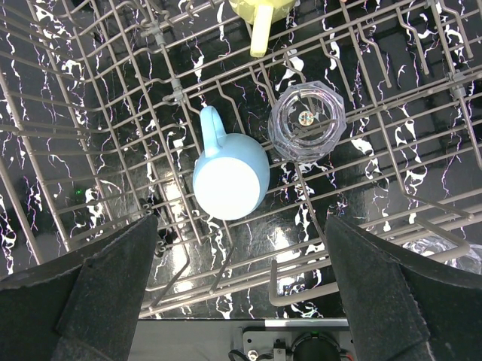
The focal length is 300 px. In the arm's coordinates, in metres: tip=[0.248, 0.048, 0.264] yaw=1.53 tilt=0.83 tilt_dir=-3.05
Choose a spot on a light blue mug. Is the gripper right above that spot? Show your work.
Light blue mug: at (231, 169)
Where the gripper would land: (261, 199)
Error right in the image: about -0.024 m
Error up in the image: about 0.027 m
Image right, in the arm's axes = (cos(yaw), sin(yaw)) = (cos(1.53), sin(1.53)) = (0.041, 0.999)
Image up, in the arm's axes = (-sin(yaw), cos(yaw)) = (-0.999, 0.041)
Move = error right * image right + error up * image up = -0.024 * (0.041, 0.999) + 0.027 * (-0.999, 0.041) = (-0.028, -0.023) m
New position = tip + move = (0.248, 0.048) + (-0.028, -0.023) = (0.220, 0.025) m
Length of the move = sqrt((-0.028)^2 + (-0.023)^2) = 0.036 m
Lined up (within 0.02 m)? 0.036 >= 0.02, so no
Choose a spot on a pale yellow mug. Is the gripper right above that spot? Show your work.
Pale yellow mug: at (260, 13)
Where the gripper would land: (261, 199)
Error right in the image: about -0.001 m
Error up in the image: about 0.173 m
Image right, in the arm's axes = (cos(yaw), sin(yaw)) = (cos(1.53), sin(1.53)) = (0.041, 0.999)
Image up, in the arm's axes = (-sin(yaw), cos(yaw)) = (-0.999, 0.041)
Move = error right * image right + error up * image up = -0.001 * (0.041, 0.999) + 0.173 * (-0.999, 0.041) = (-0.173, 0.006) m
New position = tip + move = (0.248, 0.048) + (-0.173, 0.006) = (0.075, 0.054) m
Length of the move = sqrt((-0.173)^2 + 0.006^2) = 0.173 m
Lined up (within 0.02 m)? 0.173 >= 0.02, so no
